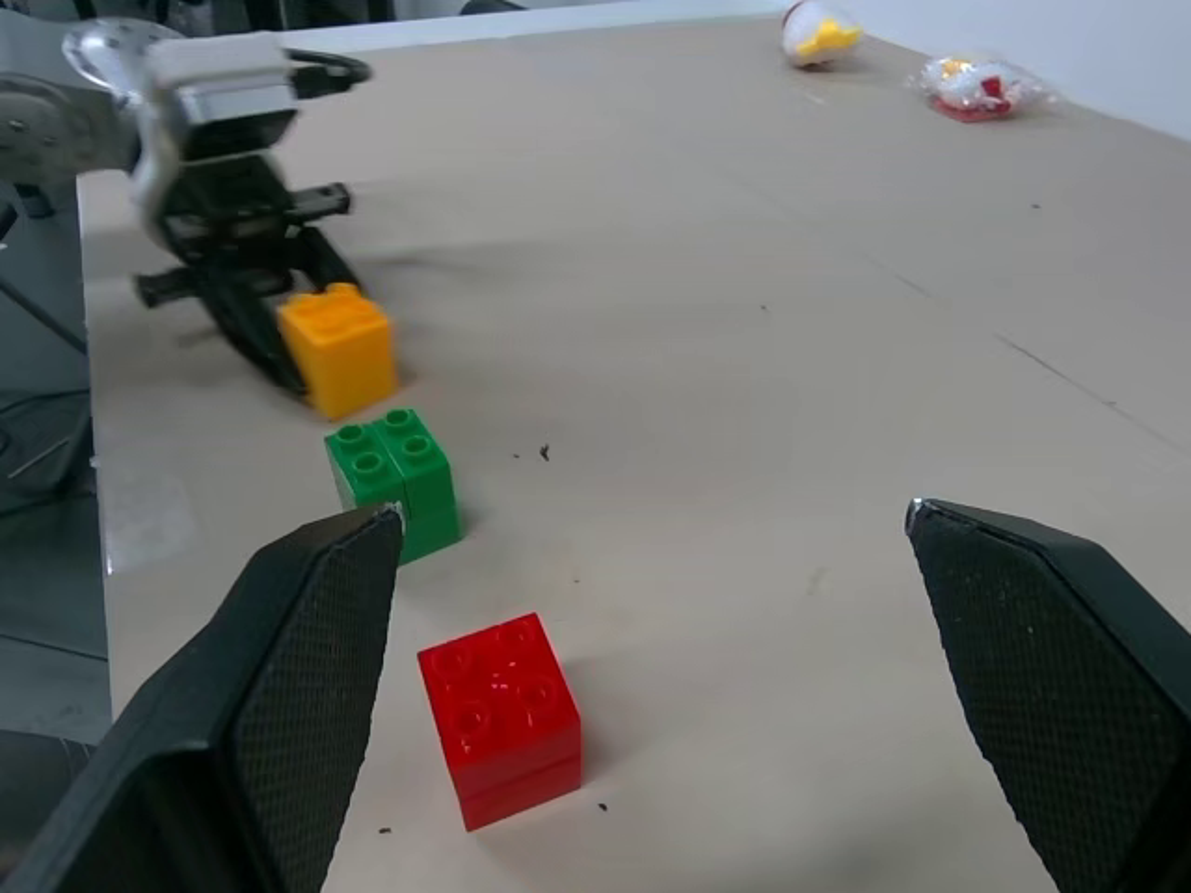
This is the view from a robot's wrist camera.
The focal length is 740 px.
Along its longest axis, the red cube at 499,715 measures four centimetres.
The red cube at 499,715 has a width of three centimetres.
